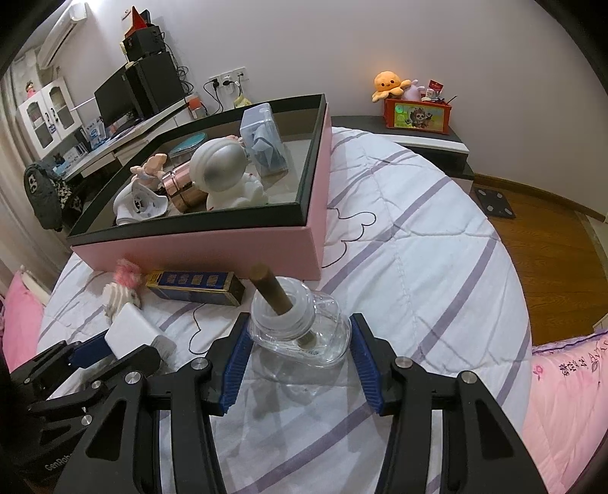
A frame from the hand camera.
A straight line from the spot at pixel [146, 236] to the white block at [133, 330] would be 63 mm long.
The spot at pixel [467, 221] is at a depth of 152 mm.
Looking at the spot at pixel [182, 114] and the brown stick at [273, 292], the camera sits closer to the brown stick at [273, 292].
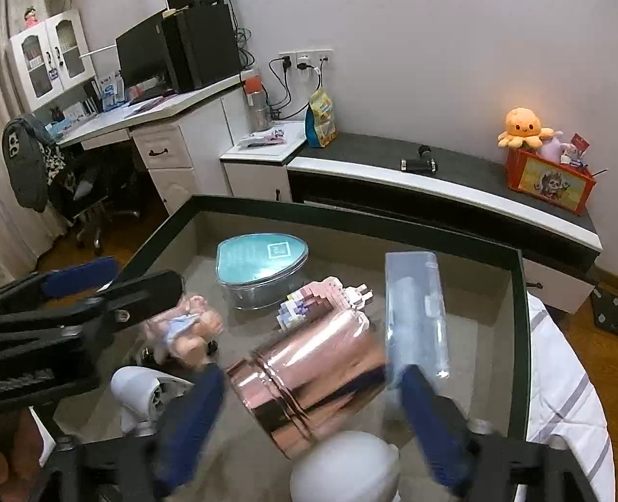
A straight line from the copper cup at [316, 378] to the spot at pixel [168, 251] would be 211 mm long.
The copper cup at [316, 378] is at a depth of 82 mm.
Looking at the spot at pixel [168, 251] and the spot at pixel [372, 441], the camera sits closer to the spot at pixel [372, 441].
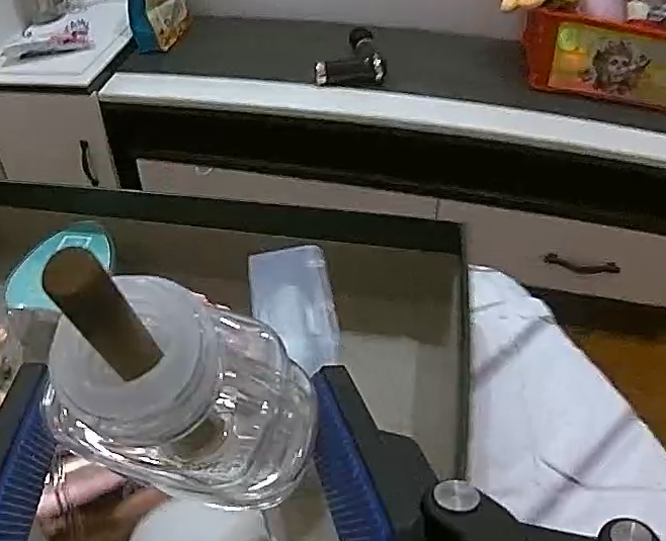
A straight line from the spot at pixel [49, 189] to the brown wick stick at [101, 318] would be 256 mm long.
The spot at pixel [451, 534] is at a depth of 77 mm.
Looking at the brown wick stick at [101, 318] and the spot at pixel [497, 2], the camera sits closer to the brown wick stick at [101, 318].
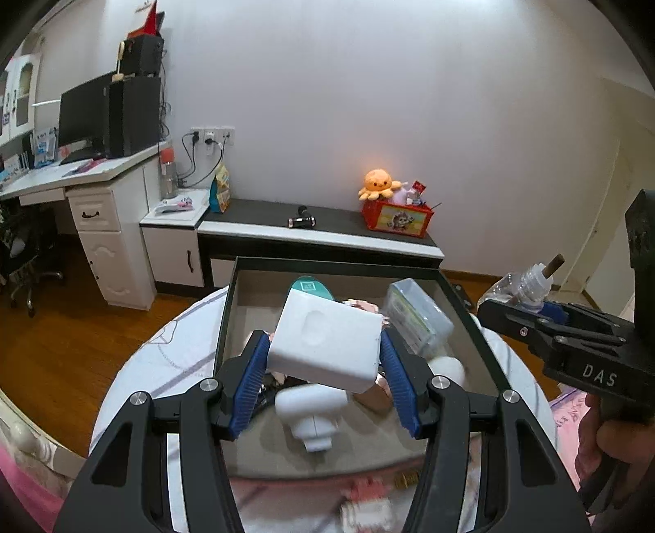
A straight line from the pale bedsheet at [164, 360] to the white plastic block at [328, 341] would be 210 mm long.
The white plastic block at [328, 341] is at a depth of 108 mm.
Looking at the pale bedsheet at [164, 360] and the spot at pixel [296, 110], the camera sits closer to the pale bedsheet at [164, 360].
